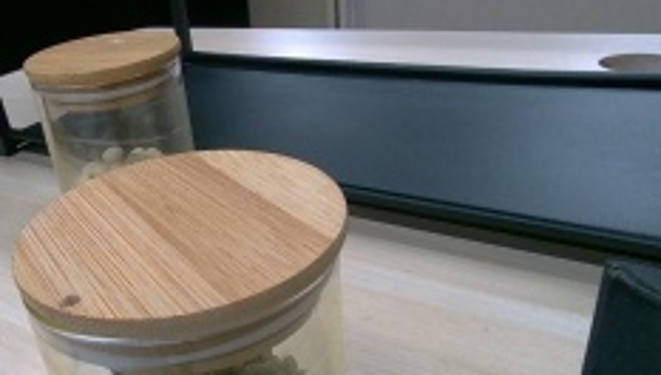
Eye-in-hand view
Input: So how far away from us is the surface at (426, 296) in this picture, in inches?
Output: 10.1 inches.
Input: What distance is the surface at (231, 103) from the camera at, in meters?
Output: 0.480 meters.
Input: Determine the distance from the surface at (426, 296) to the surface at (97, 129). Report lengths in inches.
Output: 6.1 inches.
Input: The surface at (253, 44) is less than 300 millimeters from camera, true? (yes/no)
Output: No.
